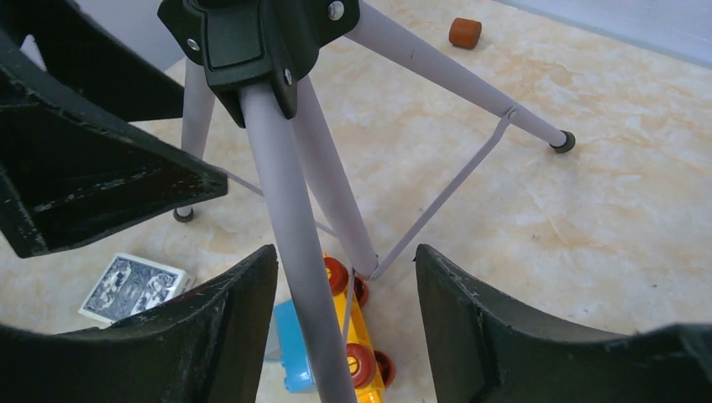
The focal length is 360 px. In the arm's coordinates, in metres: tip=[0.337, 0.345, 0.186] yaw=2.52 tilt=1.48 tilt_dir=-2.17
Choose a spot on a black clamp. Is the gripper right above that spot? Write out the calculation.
Black clamp: at (255, 39)
Spot straight below the gripper: (346, 254)
Offset right in the image ≈ -0.007 m
Offset up in the image ≈ 0.017 m
Image right, in the arm's axes = (cos(yaw), sin(yaw)) = (cos(2.52), sin(2.52)) = (-0.813, 0.582)
Image up, in the arm's axes = (-sin(yaw), cos(yaw)) = (-0.582, -0.813)
Move = offset right × image right + offset up × image up = -0.007 × (-0.813, 0.582) + 0.017 × (-0.582, -0.813) = (-0.004, -0.018) m
Target = tip + move = (0.337, 0.345) + (-0.004, -0.018) = (0.333, 0.327) m
Length of the move = √((-0.004)² + (-0.018)²) = 0.018 m
Lined up (within 0.02 m)? 0.018 < 0.02, so yes
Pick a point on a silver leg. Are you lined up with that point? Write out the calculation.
Silver leg: at (270, 132)
Spot straight below the gripper: (346, 254)
Offset right in the image ≈ -0.008 m
Offset up in the image ≈ 0.004 m
Image right, in the arm's axes = (cos(yaw), sin(yaw)) = (cos(2.52), sin(2.52)) = (-0.813, 0.582)
Image up, in the arm's axes = (-sin(yaw), cos(yaw)) = (-0.582, -0.813)
Move = offset right × image right + offset up × image up = -0.008 × (-0.813, 0.582) + 0.004 × (-0.582, -0.813) = (0.004, -0.008) m
Target = tip + move = (0.337, 0.345) + (0.004, -0.008) = (0.341, 0.337) m
Length of the move = √(0.004² + (-0.008)²) = 0.009 m
Lined up (within 0.02 m)? 0.009 < 0.02, so yes
